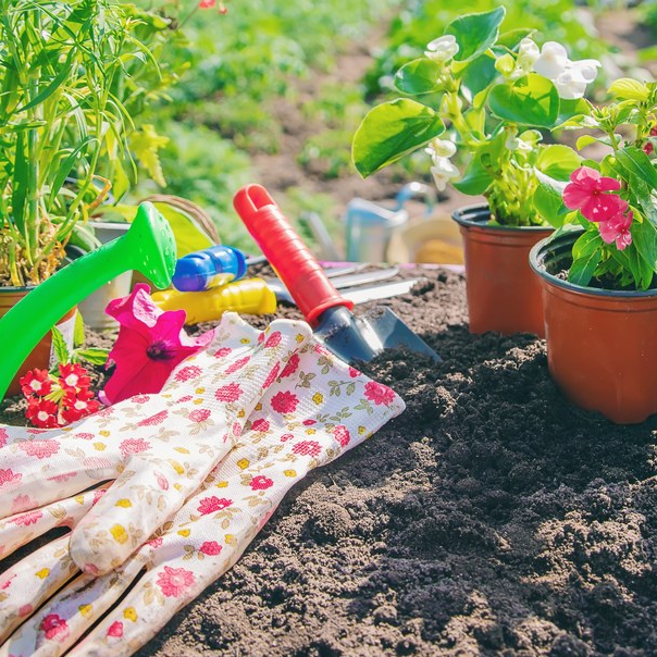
Is the separation between the red handled trowel and the camera under 200 centimetres?
=> Yes
Find the depth of the terracotta flower pot located at (615, 337). I need it in cm. No need to be exact. Tell me briefly.
=> I'd estimate 74 centimetres.
How far is the potted green plant located at (623, 253) from where the picture was taken (cm)? No need to be exact. Tell me briefly.
=> About 74 centimetres.
is the floral gardening glove located at (65, 465) closer than 90 centimetres to the camera
=> Yes
For this image, is the surface at (491, 422) less than 140 centimetres away from the camera?
=> Yes
distance from camera to the surface at (301, 346) (cm)? No need to be exact. Tell me briefly.
=> Estimated at 79 centimetres.
